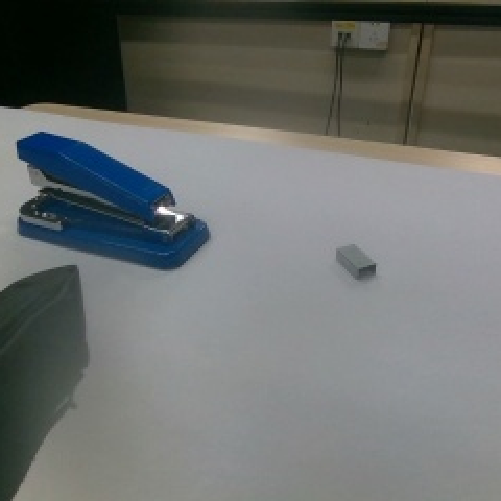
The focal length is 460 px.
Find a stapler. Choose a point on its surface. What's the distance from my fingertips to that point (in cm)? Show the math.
Where the fingertips would meet: pixel (298, 276), depth ≈ 11.2 cm
Stapler: pixel (101, 211), depth ≈ 29.2 cm
Ahead = object depth − fingertip depth = 29.2 − 11.2 = 18.0 cm
Right of the fingertips ≈ -11.2 cm
Down from the fingertips ≈ -3.1 cm
Distance = √(ahead² + right² + down²) = √(18.0² + (-11.2)² + (-3.1)²) = 21.4 cm
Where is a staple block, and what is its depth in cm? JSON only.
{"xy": [360, 266], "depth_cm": 26.0}
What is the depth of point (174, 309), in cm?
24.3
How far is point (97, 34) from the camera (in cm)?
120.2
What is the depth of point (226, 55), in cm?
148.6
